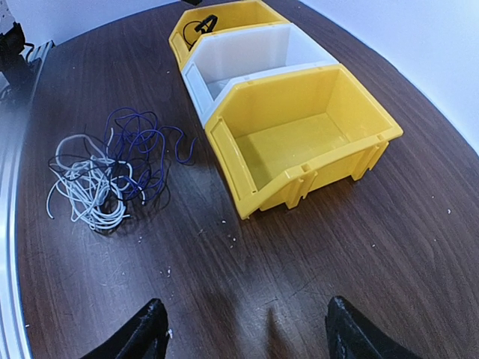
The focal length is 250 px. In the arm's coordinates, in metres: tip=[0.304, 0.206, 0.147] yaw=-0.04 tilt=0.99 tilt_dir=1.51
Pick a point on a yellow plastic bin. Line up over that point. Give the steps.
Yellow plastic bin: at (290, 134)
Going straight down, the gripper lands at: (244, 320)
Error right in the picture ~ 0.061 m
Error up in the picture ~ 0.214 m
Picture right, in the arm's axes = (cos(yaw), sin(yaw)) = (cos(-0.04), sin(-0.04)) = (0.999, -0.040)
Picture up, in the arm's axes = (-sin(yaw), cos(yaw)) = (0.040, 0.999)
Move = error right * picture right + error up * picture up = 0.061 * (0.999, -0.040) + 0.214 * (0.040, 0.999) = (0.069, 0.211) m
New position = tip + move = (0.304, 0.206) + (0.069, 0.211) = (0.373, 0.417) m
Distance to move = sqrt(0.069**2 + 0.211**2) = 0.222 m
Already lined up (within 0.02 m)? 0.222 >= 0.02, so no
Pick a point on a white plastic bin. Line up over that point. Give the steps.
White plastic bin: at (228, 59)
Going straight down, the gripper lands at: (244, 320)
Error right in the picture ~ -0.019 m
Error up in the picture ~ 0.330 m
Picture right, in the arm's axes = (cos(yaw), sin(yaw)) = (cos(-0.04), sin(-0.04)) = (0.999, -0.040)
Picture up, in the arm's axes = (-sin(yaw), cos(yaw)) = (0.040, 0.999)
Move = error right * picture right + error up * picture up = -0.019 * (0.999, -0.040) + 0.330 * (0.040, 0.999) = (-0.006, 0.330) m
New position = tip + move = (0.304, 0.206) + (-0.006, 0.330) = (0.298, 0.536) m
Distance to move = sqrt((-0.006)**2 + 0.330**2) = 0.330 m
Already lined up (within 0.02 m)? 0.330 >= 0.02, so no
